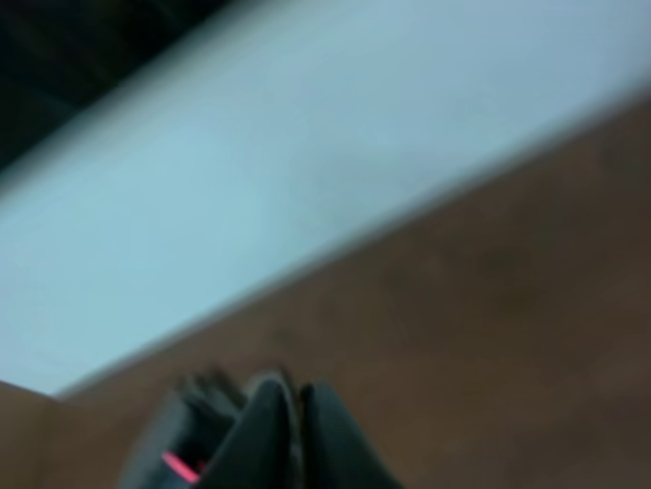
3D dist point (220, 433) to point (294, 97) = 16.9 in
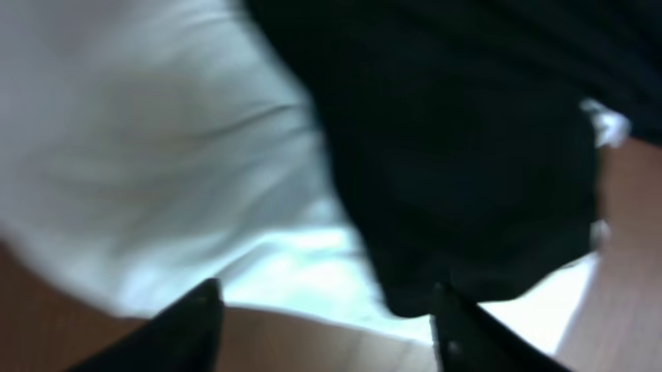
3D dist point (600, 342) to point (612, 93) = 5.0 in
